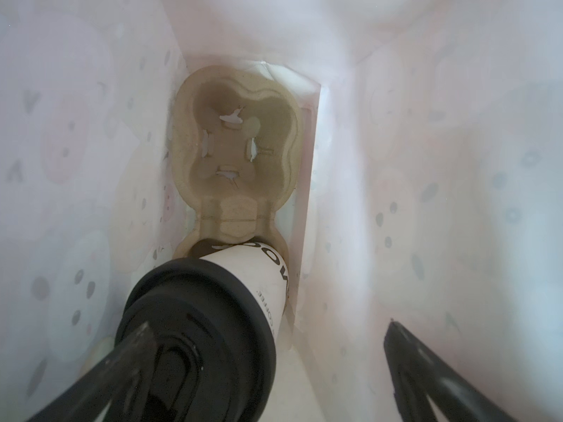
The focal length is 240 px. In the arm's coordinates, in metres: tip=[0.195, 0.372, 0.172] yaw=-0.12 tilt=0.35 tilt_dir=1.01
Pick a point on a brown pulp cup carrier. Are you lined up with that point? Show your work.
Brown pulp cup carrier: at (236, 113)
Spot straight below the gripper: (258, 298)
Error right in the image: about -0.006 m
Error up in the image: about 0.103 m
Image right, in the arm's axes = (cos(yaw), sin(yaw)) = (cos(-0.12), sin(-0.12)) = (0.993, -0.120)
Image up, in the arm's axes = (-sin(yaw), cos(yaw)) = (0.120, 0.993)
Move = error right * image right + error up * image up = -0.006 * (0.993, -0.120) + 0.103 * (0.120, 0.993) = (0.006, 0.103) m
Goal = tip + move = (0.195, 0.372) + (0.006, 0.103) = (0.201, 0.475) m
Length of the move = sqrt(0.006^2 + 0.103^2) = 0.103 m
Lined up (within 0.02 m)? 0.103 >= 0.02, so no
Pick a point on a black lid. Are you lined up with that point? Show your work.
Black lid: at (201, 311)
Spot straight below the gripper: (258, 298)
Error right in the image: about -0.027 m
Error up in the image: about 0.000 m
Image right, in the arm's axes = (cos(yaw), sin(yaw)) = (cos(-0.12), sin(-0.12)) = (0.993, -0.120)
Image up, in the arm's axes = (-sin(yaw), cos(yaw)) = (0.120, 0.993)
Move = error right * image right + error up * image up = -0.027 * (0.993, -0.120) + 0.000 * (0.120, 0.993) = (-0.027, 0.003) m
Goal = tip + move = (0.195, 0.372) + (-0.027, 0.003) = (0.168, 0.375) m
Length of the move = sqrt((-0.027)^2 + 0.003^2) = 0.027 m
Lined up (within 0.02 m)? 0.027 >= 0.02, so no
